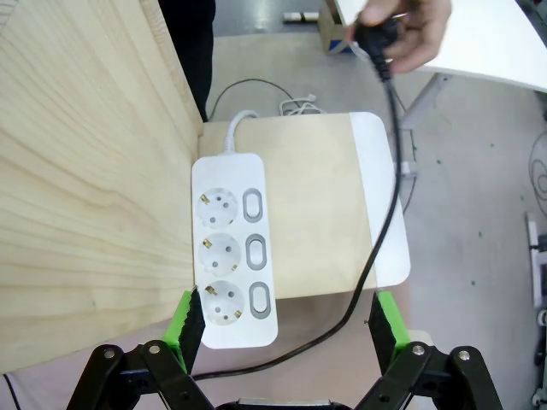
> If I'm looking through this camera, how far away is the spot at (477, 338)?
1.18 metres.
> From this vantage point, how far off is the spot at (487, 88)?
1.49 metres.
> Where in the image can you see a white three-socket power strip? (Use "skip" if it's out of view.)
(230, 248)
